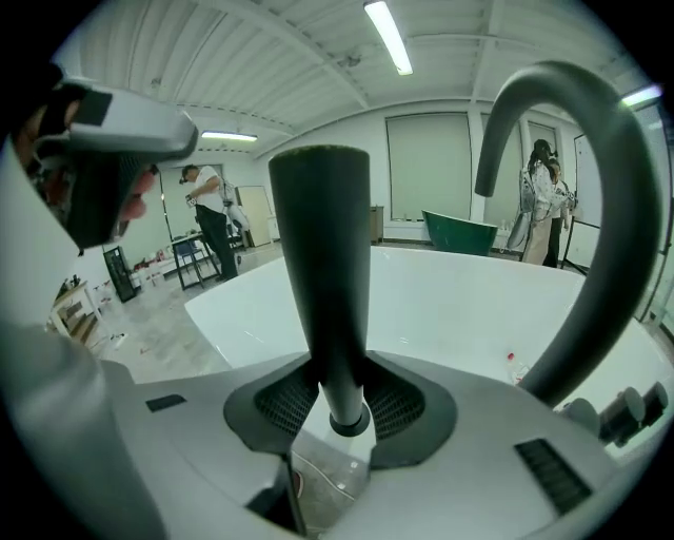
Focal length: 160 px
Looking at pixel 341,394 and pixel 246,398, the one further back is pixel 341,394.
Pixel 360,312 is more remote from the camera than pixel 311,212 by two centimetres.
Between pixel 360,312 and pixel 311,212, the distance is five centimetres.
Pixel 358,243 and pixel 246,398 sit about eight centimetres from each other.
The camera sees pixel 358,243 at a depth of six centimetres.
